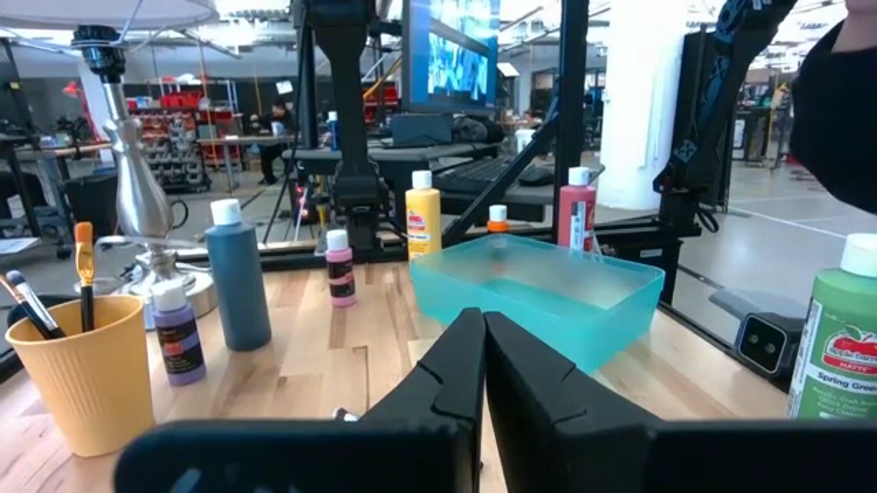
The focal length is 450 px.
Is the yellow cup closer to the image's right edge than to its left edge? No.
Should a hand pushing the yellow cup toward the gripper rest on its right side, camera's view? No.
